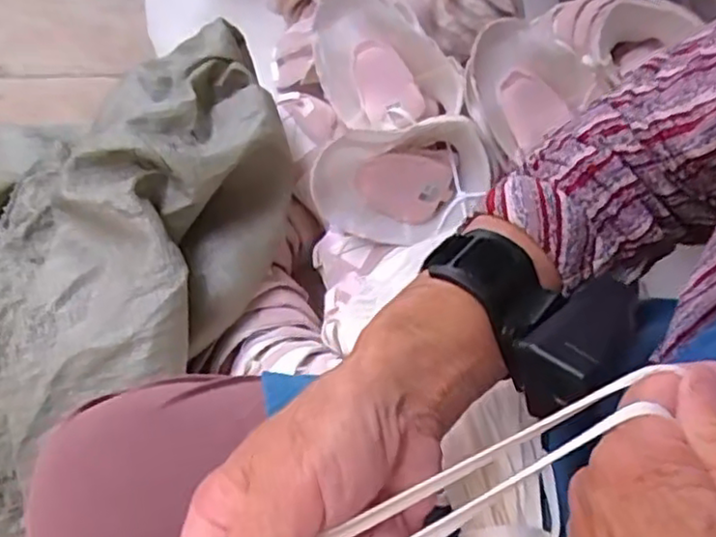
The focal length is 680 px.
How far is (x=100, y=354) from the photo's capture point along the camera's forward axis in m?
0.620

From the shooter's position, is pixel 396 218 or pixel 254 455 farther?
pixel 396 218

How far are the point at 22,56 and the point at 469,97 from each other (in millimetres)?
923

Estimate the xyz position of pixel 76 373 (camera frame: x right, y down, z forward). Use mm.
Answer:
(-247, 92, 621)

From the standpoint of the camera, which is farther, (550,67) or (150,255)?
(550,67)

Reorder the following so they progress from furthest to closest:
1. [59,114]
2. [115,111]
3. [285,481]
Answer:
[59,114]
[115,111]
[285,481]

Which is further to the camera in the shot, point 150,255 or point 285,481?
point 150,255

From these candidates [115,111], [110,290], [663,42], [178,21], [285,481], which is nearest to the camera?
[285,481]

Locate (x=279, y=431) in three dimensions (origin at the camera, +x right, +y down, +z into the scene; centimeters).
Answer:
(-2.6, 5.5, 23.3)

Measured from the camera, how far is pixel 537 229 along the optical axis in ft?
0.979

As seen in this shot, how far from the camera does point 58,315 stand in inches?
25.04

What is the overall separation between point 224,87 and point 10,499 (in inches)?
19.05

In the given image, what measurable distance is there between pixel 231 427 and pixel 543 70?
61.6 cm

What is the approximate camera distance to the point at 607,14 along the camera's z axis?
32.23 inches

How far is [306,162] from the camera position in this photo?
0.852 meters

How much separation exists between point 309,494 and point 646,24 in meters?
0.833

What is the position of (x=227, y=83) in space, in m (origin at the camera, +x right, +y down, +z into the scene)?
(-0.153, -0.218, 0.803)

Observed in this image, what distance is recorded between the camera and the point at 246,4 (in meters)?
1.484

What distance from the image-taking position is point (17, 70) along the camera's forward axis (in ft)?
4.219

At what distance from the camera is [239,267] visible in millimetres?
737

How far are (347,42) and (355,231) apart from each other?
248mm

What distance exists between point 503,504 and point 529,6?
1.311 m

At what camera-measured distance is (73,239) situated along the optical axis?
2.288 ft
